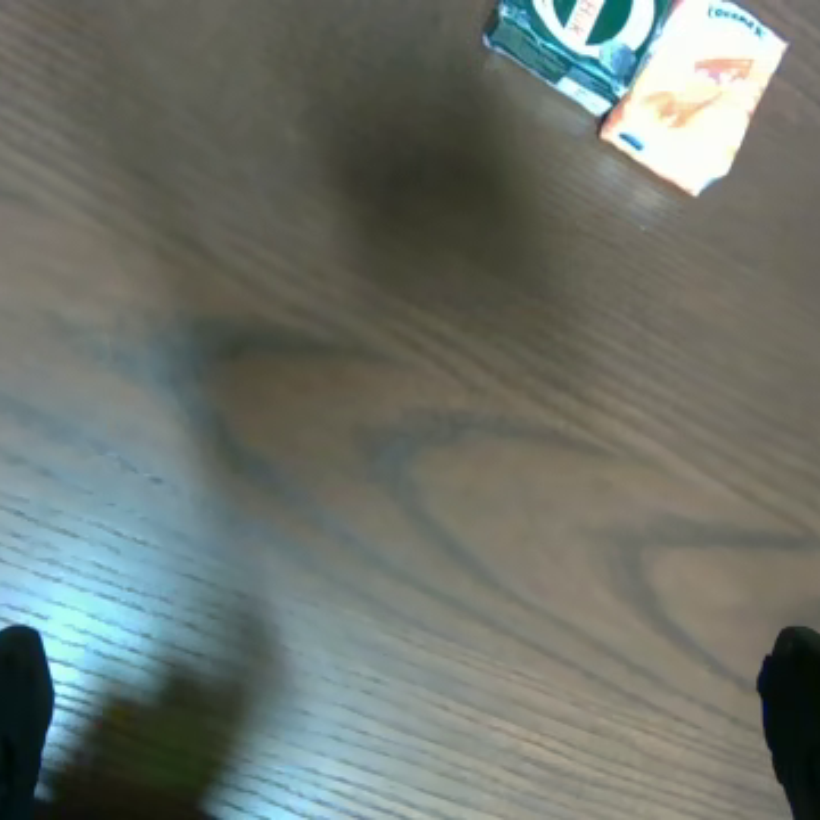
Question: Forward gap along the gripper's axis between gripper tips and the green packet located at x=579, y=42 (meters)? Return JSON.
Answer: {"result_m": 0.254}

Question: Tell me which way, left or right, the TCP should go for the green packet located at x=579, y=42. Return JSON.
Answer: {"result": "right"}

